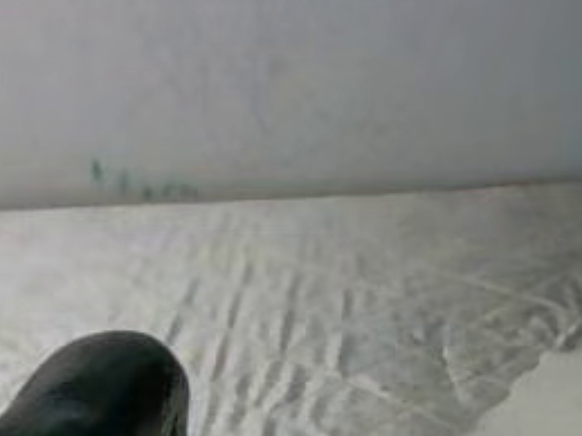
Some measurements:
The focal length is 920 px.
### Order the surface at <495, 293> and the surface at <180, 423> by distance to the camera: which is closest?
the surface at <180, 423>

### Order the surface at <353, 264> and the surface at <578, 324> by distance to the camera: which is closest?
the surface at <578, 324>

### Order the surface at <97, 311> and the surface at <464, 396> by distance to the camera: which is closest?
the surface at <464, 396>

### How far from the camera would you say the surface at <73, 300> is?
Estimated at 1.17 meters.

### How far apart, point to point, are the surface at <495, 293> and the surface at <73, 300>?
0.52 meters or so.

### The surface at <353, 264> is how far from the surface at <97, 311>?
Best guess: 0.32 meters.

### If I drew a straight line from the surface at <464, 396> to the surface at <578, 324>, how long would it be?
About 0.20 meters, straight-line.

